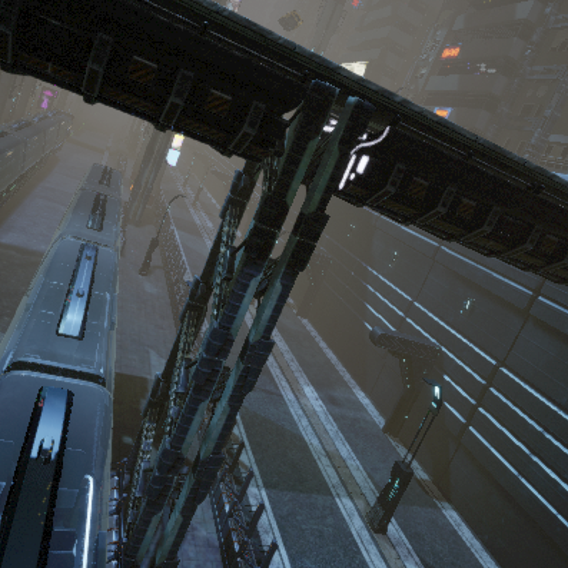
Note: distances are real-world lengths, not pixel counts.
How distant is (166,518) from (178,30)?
12.6m

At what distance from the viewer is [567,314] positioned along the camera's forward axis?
17.5m

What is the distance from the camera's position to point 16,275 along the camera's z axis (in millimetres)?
24321

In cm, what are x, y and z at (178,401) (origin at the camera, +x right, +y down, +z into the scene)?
(-253, 268, 1118)

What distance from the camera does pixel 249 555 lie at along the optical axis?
13.3m

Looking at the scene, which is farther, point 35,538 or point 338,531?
point 338,531

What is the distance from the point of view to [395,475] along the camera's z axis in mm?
16832

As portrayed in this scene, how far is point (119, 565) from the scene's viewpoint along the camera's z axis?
35.3 feet

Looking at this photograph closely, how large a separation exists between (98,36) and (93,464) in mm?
8495

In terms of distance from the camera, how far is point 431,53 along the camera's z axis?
46786mm

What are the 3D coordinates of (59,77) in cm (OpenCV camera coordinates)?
(-372, -342, 697)

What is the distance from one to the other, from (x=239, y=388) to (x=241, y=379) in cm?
22

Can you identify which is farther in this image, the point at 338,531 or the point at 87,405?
the point at 338,531

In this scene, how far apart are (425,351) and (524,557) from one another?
782 cm

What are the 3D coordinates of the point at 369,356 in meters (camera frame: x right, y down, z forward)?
(4.78, 3.91, 27.11)

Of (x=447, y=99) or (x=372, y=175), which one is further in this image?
(x=447, y=99)

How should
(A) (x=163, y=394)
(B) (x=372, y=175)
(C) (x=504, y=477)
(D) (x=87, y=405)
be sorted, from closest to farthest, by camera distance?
1. (B) (x=372, y=175)
2. (D) (x=87, y=405)
3. (A) (x=163, y=394)
4. (C) (x=504, y=477)

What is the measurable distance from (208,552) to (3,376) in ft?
25.2

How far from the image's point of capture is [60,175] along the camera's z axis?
47804mm

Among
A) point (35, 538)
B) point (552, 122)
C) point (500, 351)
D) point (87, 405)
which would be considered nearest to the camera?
point (35, 538)

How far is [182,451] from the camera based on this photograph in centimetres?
1058

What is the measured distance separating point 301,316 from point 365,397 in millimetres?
9142

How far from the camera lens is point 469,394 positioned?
67.5 feet
